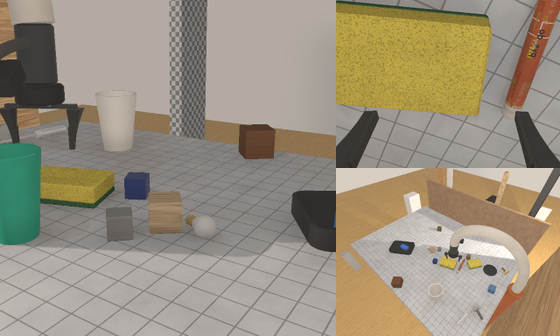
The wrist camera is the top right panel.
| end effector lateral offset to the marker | right by 5.9 cm |
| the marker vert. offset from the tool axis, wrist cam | up by 2.8 cm |
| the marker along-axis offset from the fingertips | 4.9 cm |
